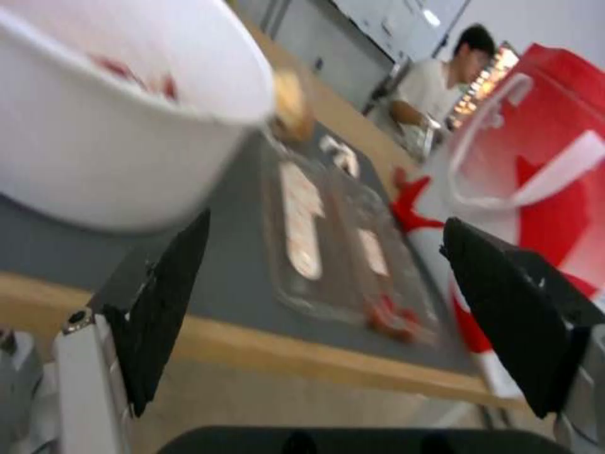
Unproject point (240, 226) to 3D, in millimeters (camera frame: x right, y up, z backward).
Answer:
(-57, 2, -286)

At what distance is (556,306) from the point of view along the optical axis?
0.251ft

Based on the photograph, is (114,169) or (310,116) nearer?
(114,169)

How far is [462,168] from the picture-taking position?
1.454 feet

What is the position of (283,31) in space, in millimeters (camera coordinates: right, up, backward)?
(-166, 1361, -2815)

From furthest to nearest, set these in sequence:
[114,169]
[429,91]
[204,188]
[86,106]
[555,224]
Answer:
[429,91] > [555,224] > [204,188] > [114,169] > [86,106]

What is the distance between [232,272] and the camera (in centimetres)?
24.7

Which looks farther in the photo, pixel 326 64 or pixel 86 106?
pixel 326 64

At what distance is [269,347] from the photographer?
0.232 metres

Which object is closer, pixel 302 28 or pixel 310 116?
pixel 310 116

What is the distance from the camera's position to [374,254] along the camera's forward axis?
0.409 m

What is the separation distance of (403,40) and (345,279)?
316.9 cm

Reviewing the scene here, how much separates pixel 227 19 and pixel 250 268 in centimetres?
17.3

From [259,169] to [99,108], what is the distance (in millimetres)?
226

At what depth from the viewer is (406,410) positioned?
4.739ft

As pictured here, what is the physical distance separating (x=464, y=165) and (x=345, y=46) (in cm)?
288.5

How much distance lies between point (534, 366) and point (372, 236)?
0.355 m

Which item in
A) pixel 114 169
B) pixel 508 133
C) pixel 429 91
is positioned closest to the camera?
pixel 114 169

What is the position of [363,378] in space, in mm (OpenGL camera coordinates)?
(58, -107, -288)

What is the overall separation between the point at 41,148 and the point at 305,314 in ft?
0.655

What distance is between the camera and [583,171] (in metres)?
0.320

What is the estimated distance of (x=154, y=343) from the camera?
0.286ft

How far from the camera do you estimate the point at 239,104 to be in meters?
0.245
